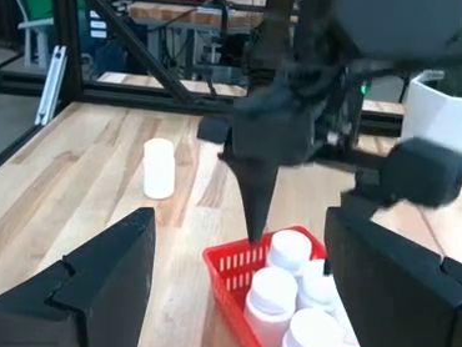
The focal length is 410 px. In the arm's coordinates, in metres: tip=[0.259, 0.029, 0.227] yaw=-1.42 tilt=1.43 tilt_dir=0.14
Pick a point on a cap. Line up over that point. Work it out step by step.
Cap: pixel (272, 288)
Spot straight below the gripper: below the picture
Gap right in the picture ≈ 0.042 m
Gap up in the picture ≈ 0.143 m
Picture right, in the arm's axes = (cos(yaw), sin(yaw)) = (cos(-1.42), sin(-1.42)) = (0.150, -0.989)
Picture up, in the arm's axes = (-sin(yaw), cos(yaw)) = (0.989, 0.150)
Move = gap right × picture right + gap up × picture up = 0.042 × (0.150, -0.989) + 0.143 × (0.989, 0.150) = (0.148, -0.020) m
Goal = tip + move = (0.259, 0.029) + (0.148, -0.020) = (0.407, 0.009) m
Distance to move = √(0.148² + (-0.020)²) = 0.149 m
Lined up before the move (within 0.02 m)? 0.149 ≥ 0.02, so no
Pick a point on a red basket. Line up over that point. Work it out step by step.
Red basket: pixel (234, 260)
Spot straight below the gripper: below the picture
Gap right in the picture ≈ 0.016 m
Gap up in the picture ≈ 0.207 m
Picture right, in the arm's axes = (cos(yaw), sin(yaw)) = (cos(-1.42), sin(-1.42)) = (0.150, -0.989)
Picture up, in the arm's axes = (-sin(yaw), cos(yaw)) = (0.989, 0.150)
Move = gap right × picture right + gap up × picture up = 0.016 × (0.150, -0.989) + 0.207 × (0.989, 0.150) = (0.207, 0.015) m
Goal = tip + move = (0.259, 0.029) + (0.207, 0.015) = (0.466, 0.044) m
Distance to move = √(0.207² + 0.015²) = 0.208 m
Lined up before the move (within 0.02 m)? 0.208 ≥ 0.02, so no
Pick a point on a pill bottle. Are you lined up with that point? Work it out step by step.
Pill bottle: pixel (290, 249)
Spot straight below the gripper: below the picture
Gap right in the picture ≈ 0.063 m
Gap up in the picture ≈ 0.190 m
Picture right, in the arm's axes = (cos(yaw), sin(yaw)) = (cos(-1.42), sin(-1.42)) = (0.150, -0.989)
Picture up, in the arm's axes = (-sin(yaw), cos(yaw)) = (0.989, 0.150)
Move = gap right × picture right + gap up × picture up = 0.063 × (0.150, -0.989) + 0.190 × (0.989, 0.150) = (0.197, -0.034) m
Goal = tip + move = (0.259, 0.029) + (0.197, -0.034) = (0.456, -0.005) m
Distance to move = √(0.197² + (-0.034)²) = 0.200 m
Lined up (within 0.02 m)? 0.200 ≥ 0.02, so no
